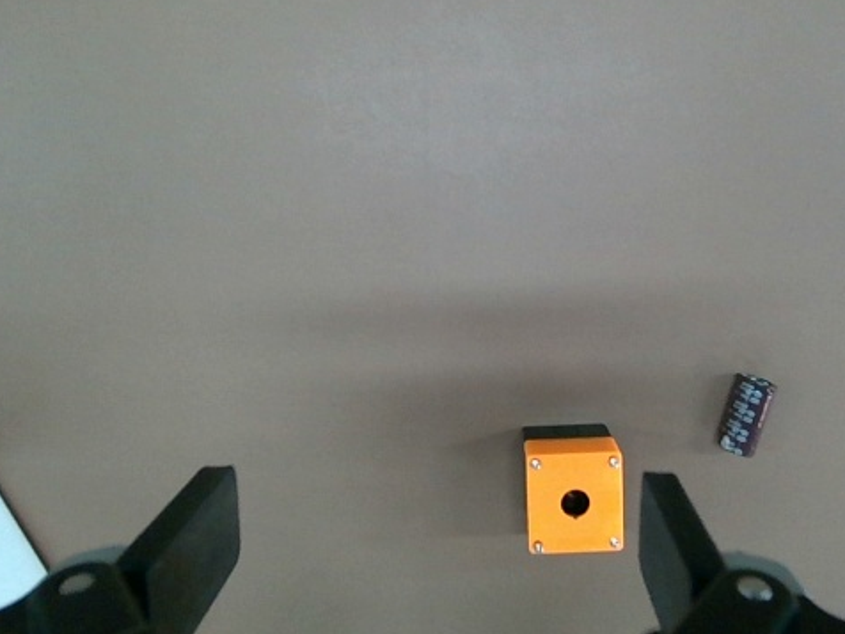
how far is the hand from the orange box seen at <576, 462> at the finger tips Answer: About 0.381 m straight-line.
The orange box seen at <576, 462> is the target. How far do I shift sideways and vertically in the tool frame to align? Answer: It's 0.079 m right and 0.151 m down in the gripper's frame.
